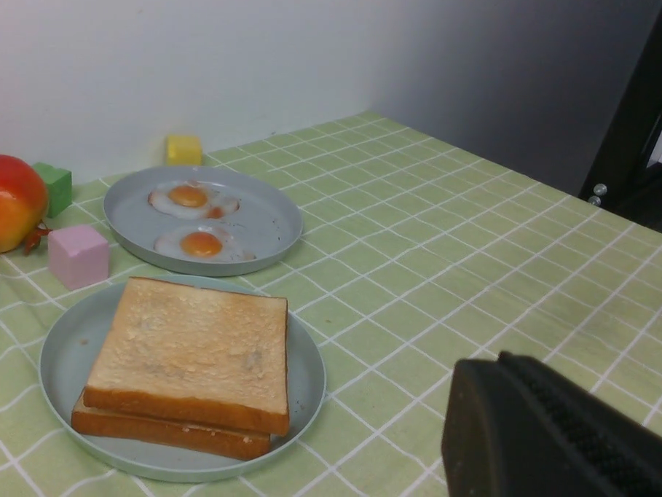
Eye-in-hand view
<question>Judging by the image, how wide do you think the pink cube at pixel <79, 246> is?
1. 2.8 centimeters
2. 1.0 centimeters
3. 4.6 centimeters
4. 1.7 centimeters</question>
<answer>3. 4.6 centimeters</answer>
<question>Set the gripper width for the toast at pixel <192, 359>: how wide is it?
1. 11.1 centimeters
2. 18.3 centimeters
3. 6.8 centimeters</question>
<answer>1. 11.1 centimeters</answer>
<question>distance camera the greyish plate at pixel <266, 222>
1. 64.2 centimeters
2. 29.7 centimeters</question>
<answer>1. 64.2 centimeters</answer>
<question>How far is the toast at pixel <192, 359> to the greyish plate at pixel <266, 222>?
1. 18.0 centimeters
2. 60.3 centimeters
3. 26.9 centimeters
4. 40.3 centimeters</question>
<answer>3. 26.9 centimeters</answer>
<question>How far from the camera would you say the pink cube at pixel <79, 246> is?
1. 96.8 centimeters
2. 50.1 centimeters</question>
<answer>2. 50.1 centimeters</answer>
